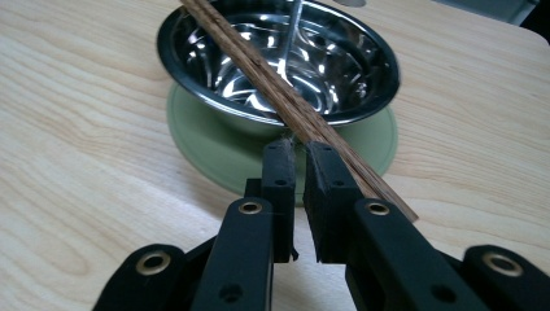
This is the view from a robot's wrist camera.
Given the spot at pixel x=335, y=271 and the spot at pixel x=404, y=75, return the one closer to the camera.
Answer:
spot at pixel x=335, y=271
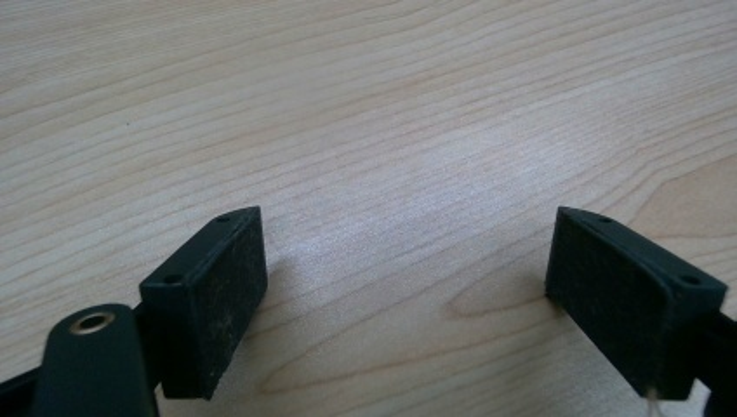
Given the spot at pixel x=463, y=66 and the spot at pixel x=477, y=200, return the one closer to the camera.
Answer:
spot at pixel x=477, y=200
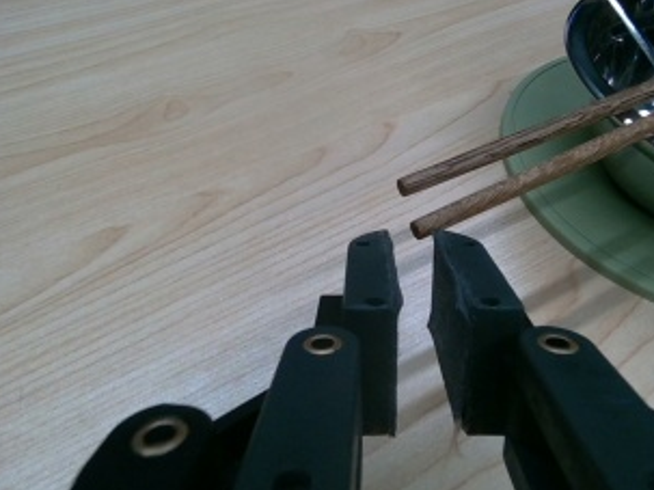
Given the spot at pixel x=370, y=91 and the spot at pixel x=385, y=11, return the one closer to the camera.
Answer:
spot at pixel x=370, y=91
